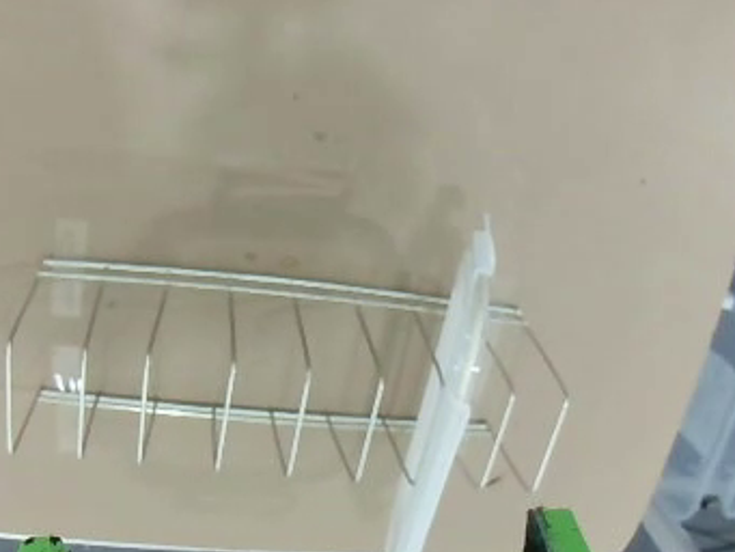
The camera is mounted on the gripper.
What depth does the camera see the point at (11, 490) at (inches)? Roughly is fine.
19 in
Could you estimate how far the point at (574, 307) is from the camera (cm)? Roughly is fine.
51 cm
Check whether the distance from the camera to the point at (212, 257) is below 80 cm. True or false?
True
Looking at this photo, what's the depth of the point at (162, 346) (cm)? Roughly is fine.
46 cm
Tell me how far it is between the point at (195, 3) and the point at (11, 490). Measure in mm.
337 mm
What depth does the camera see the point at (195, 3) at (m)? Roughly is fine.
0.40 m
